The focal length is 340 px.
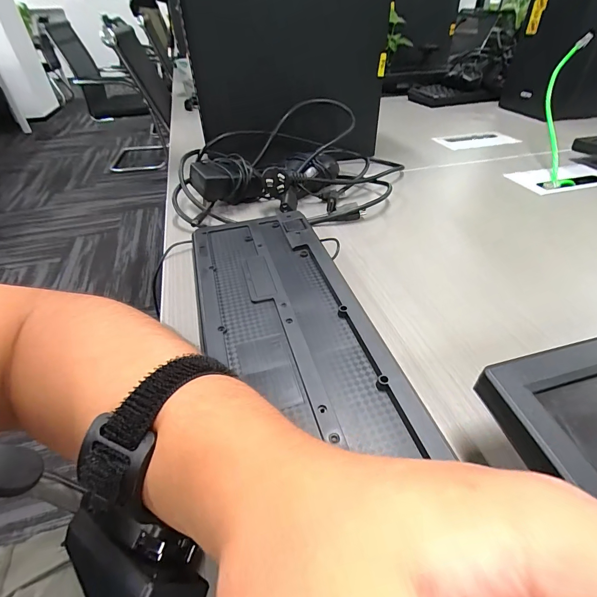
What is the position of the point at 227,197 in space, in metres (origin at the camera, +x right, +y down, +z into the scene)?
(-0.092, -0.132, 0.448)

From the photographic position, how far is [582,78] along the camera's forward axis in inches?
27.63

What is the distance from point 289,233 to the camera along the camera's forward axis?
36.4cm

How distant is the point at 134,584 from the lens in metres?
0.131

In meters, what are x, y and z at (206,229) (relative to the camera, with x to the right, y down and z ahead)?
(-0.102, -0.076, 0.382)

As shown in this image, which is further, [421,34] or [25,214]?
[25,214]

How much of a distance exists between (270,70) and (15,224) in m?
2.338

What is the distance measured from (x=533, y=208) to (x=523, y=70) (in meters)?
0.594

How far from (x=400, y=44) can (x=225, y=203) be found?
3.951ft

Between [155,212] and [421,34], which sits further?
[155,212]

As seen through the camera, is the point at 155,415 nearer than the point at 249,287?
Yes

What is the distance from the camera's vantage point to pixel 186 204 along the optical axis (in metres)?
0.477

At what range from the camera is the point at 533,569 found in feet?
0.187

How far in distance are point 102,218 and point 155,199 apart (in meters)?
0.396

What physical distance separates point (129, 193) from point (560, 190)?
2635 millimetres

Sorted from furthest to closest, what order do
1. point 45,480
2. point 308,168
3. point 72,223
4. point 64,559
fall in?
point 72,223 > point 308,168 > point 45,480 > point 64,559

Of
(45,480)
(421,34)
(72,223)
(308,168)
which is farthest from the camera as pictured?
(72,223)

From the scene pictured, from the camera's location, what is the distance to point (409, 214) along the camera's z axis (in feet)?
1.495

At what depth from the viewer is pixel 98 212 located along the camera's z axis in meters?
2.217

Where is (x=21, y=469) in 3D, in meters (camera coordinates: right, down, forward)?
(-0.269, 0.167, 0.341)

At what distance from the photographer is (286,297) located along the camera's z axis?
11.39 inches

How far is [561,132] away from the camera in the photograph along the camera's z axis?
2.637 feet

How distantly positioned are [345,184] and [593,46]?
2.015 feet
